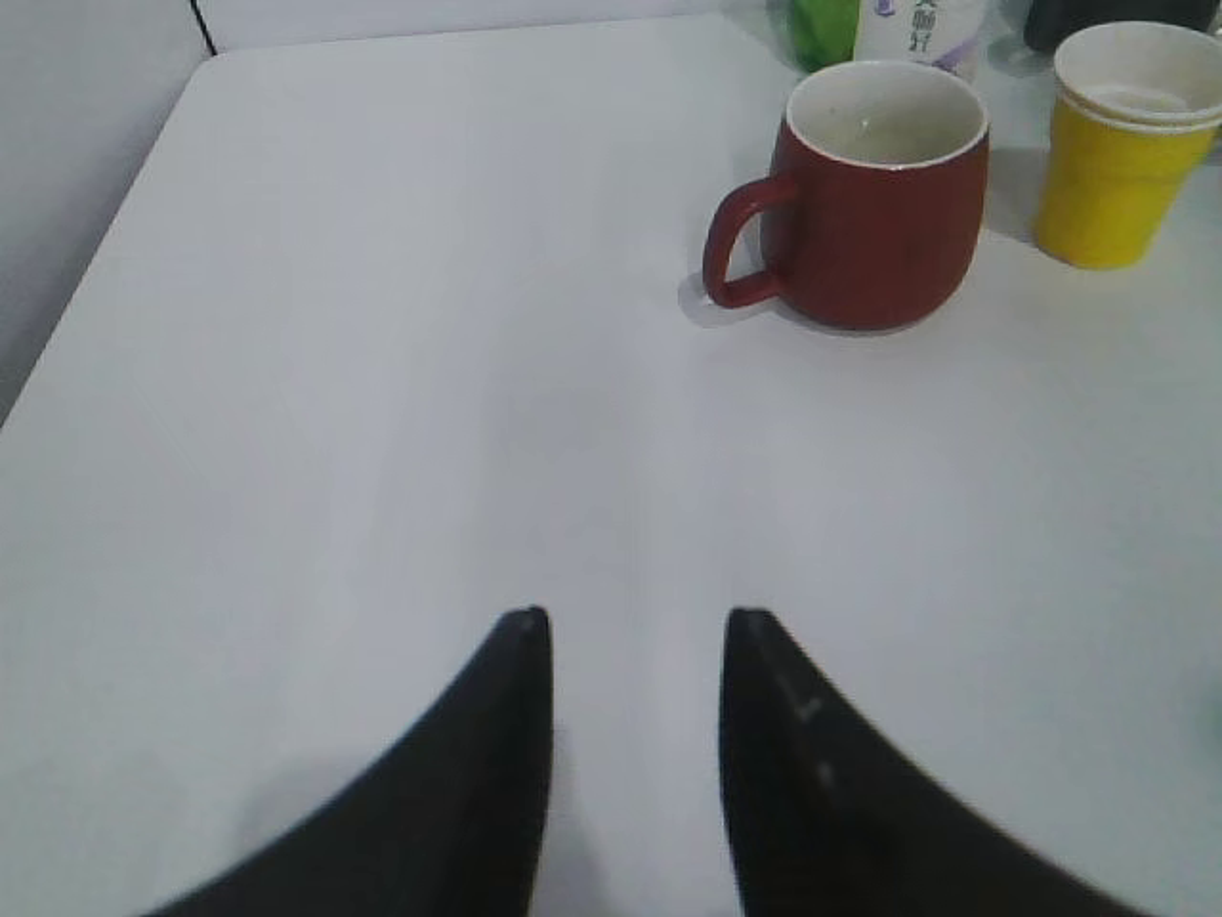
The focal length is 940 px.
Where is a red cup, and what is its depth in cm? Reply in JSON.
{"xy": [871, 195], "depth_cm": 34.9}
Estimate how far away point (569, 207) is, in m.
0.474
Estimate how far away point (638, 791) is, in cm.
27.6
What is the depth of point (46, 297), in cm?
48.6
